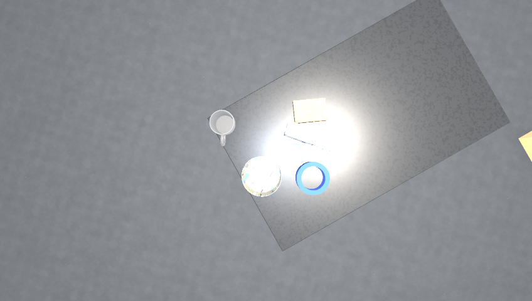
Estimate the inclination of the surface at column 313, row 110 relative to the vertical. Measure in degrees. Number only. 90
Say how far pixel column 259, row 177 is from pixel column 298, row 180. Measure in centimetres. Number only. 13.4
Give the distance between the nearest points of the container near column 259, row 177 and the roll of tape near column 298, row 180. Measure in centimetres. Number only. 5.0
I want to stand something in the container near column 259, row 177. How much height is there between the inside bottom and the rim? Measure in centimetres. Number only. 9.2
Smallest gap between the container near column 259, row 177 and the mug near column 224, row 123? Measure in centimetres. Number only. 9.2
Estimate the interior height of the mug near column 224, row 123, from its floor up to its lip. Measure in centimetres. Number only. 8.6
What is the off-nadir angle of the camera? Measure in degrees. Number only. 1
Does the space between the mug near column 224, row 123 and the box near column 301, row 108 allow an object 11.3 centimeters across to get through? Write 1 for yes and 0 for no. 1
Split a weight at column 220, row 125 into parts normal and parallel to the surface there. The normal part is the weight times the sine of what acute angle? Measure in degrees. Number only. 89
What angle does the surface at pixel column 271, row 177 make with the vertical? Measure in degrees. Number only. 90
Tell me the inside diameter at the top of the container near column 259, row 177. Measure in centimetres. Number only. 11.9
